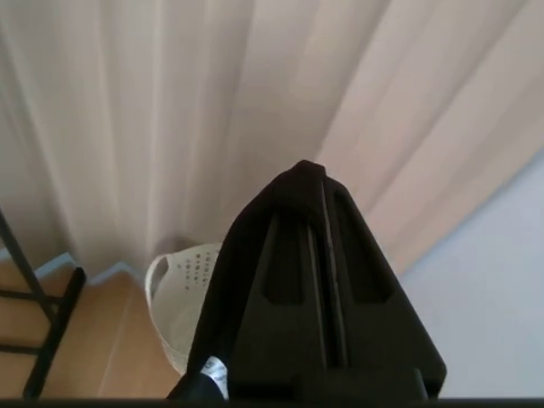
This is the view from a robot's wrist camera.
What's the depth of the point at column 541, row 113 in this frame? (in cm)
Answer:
65.8 centimeters
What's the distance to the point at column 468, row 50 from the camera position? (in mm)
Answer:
575 millimeters
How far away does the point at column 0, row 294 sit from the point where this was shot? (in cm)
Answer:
119.8 centimeters
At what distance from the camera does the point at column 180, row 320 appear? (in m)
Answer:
1.273 meters
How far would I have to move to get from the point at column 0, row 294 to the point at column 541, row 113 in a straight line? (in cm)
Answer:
153.2 centimeters
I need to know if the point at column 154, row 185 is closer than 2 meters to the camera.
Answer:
Yes
